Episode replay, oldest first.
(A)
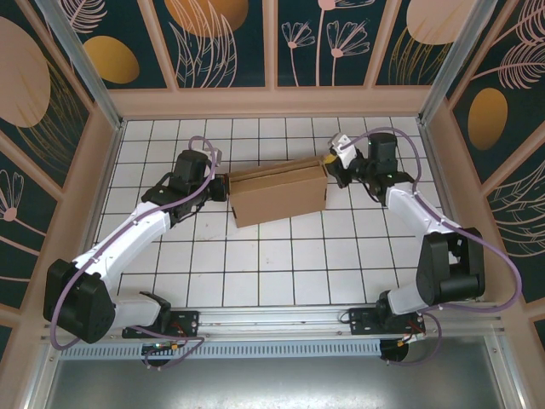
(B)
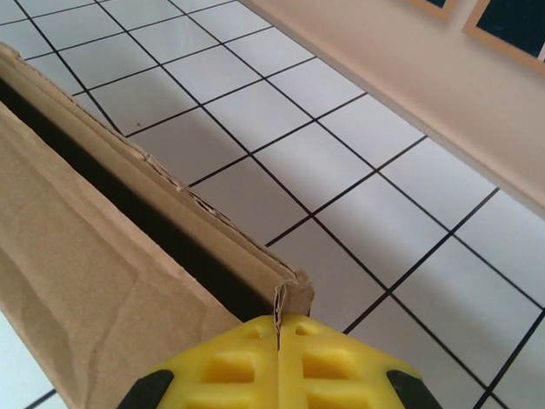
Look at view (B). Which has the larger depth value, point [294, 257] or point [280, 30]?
point [280, 30]
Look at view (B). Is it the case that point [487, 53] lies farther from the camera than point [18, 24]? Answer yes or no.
No
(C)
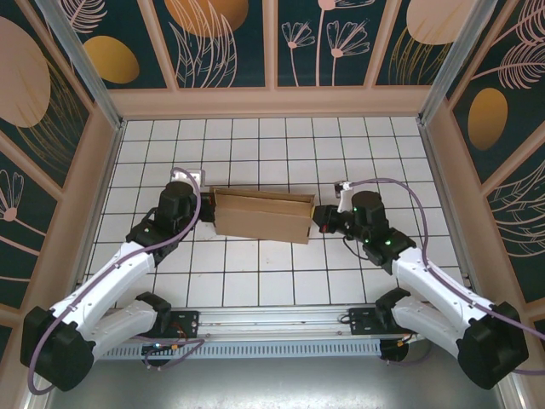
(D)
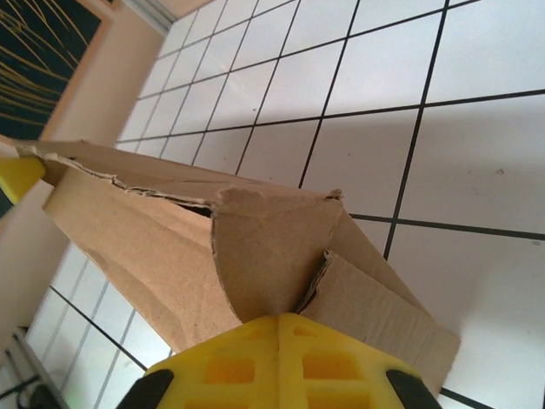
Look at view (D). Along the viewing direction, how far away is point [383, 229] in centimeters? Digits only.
26.0
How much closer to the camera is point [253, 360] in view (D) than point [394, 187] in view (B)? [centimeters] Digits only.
30.1
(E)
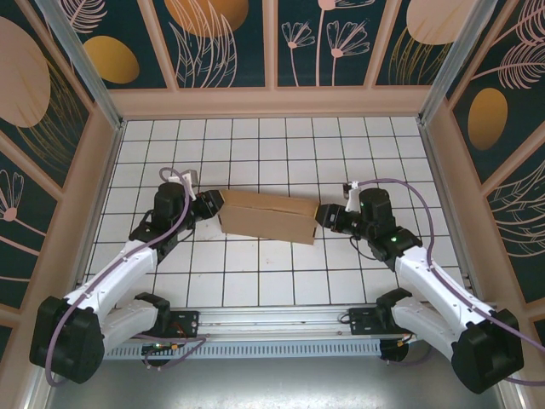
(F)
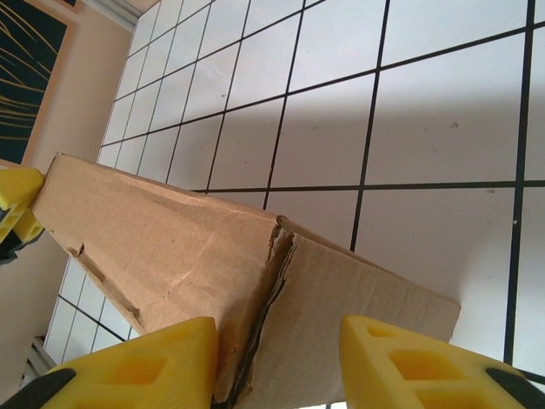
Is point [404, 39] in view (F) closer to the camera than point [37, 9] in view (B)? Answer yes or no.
Yes
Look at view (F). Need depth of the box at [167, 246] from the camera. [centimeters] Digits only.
12.7
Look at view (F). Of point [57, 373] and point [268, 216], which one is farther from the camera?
point [268, 216]
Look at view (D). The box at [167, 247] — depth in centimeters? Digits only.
15.6
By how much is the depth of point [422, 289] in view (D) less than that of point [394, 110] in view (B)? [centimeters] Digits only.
22.1
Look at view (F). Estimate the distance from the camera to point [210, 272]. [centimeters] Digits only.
10.6
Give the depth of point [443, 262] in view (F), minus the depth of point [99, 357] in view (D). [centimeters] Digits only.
-22.6
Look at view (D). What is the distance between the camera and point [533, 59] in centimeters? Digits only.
23.8
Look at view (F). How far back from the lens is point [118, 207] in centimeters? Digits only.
16.9
